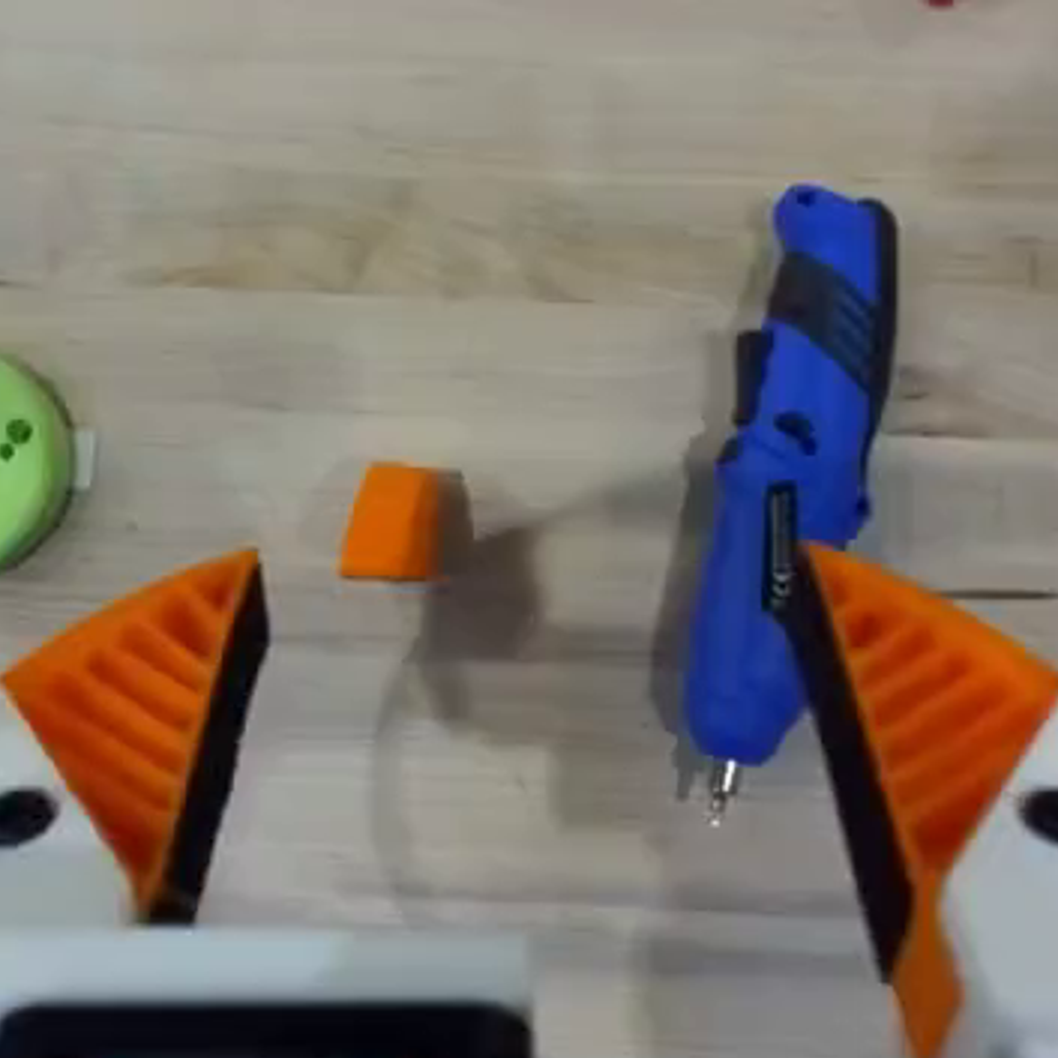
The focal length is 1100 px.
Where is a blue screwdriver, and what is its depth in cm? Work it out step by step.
Position in the image: (813, 361)
Edges: (749, 764), (840, 196)
Apparent size = √((840 - 749)² + (764 - 196)²) = 575 px
Actual size ≈ 20.0 cm
Distance = focal length × actual size / apparent size = 1100 × 20.0 / 575 = 38.3 cm
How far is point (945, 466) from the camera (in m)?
0.412
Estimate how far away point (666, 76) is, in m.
0.424
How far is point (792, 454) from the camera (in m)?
0.375
